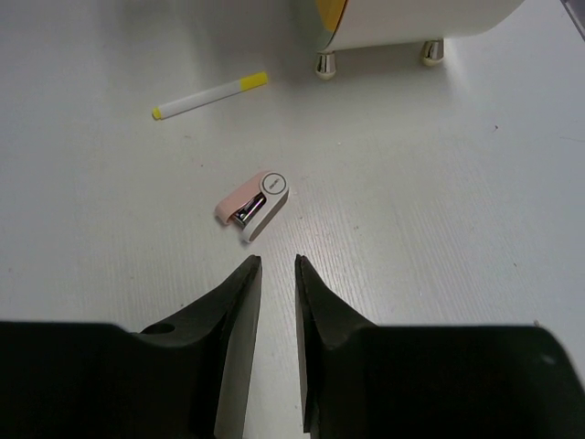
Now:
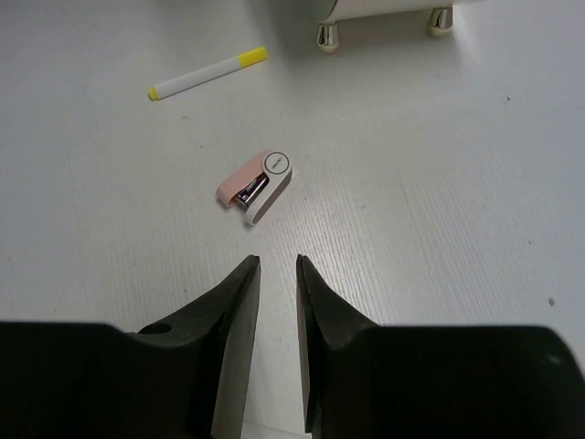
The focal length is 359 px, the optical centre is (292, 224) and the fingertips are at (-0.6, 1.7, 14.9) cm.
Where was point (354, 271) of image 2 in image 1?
[346, 289]
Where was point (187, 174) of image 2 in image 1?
[187, 191]
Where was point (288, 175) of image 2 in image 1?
[285, 195]
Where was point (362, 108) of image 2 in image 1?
[357, 133]
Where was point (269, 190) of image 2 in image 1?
[266, 209]
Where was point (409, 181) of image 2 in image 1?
[401, 204]
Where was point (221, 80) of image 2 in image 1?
[222, 102]
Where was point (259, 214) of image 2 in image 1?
[255, 232]
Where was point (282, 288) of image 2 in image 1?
[277, 305]
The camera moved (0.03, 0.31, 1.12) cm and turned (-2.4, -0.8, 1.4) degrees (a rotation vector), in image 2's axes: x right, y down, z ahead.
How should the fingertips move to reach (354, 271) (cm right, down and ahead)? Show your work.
In image 1: (346, 289)
Lens distortion: small
Without the rotation = (346, 289) rotated by (2.4, 0.8, -1.4) degrees = (352, 272)
Shift in x = 352 - 354 = -2 px, too small to triangulate
Estimated depth ~ 31.3 cm
Right of the camera = (x - centre x) * depth / focal length = (354 - 292) * 31.3 / 359 = 5.4 cm
Down from the camera = (y - centre y) * depth / focal length = (271 - 224) * 31.3 / 359 = 4.1 cm
Offset = (right, down, depth) - fingertips = (5.4, 4.1, 31.3) - (-0.6, 1.7, 14.9) = (6.0, 2.4, 16.4) cm
Between the fingers? no
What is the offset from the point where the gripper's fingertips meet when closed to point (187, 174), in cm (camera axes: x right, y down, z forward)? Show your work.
In image 1: (187, 191)
Lens distortion: small
Without the rotation = (187, 191) rotated by (2.4, 0.8, -1.4) degrees = (191, 178)
Shift in x = 191 - 187 = 4 px, too small to triangulate
Estimated depth ~ 32.6 cm
Right of the camera = (x - centre x) * depth / focal length = (187 - 292) * 32.6 / 359 = -9.5 cm
Down from the camera = (y - centre y) * depth / focal length = (174 - 224) * 32.6 / 359 = -4.5 cm
Offset = (right, down, depth) - fingertips = (-9.5, -4.5, 32.6) - (-0.6, 1.7, 14.9) = (-8.9, -6.2, 17.7) cm
Between the fingers? no
